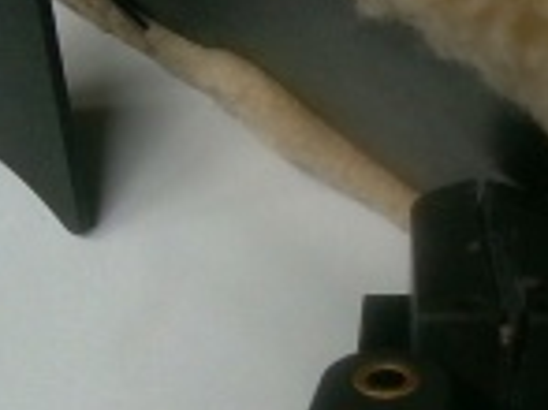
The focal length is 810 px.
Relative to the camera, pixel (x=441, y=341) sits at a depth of 0.076 m.
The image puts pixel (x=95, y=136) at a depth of 0.193 m.
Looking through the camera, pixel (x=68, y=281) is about 0.173 m away.
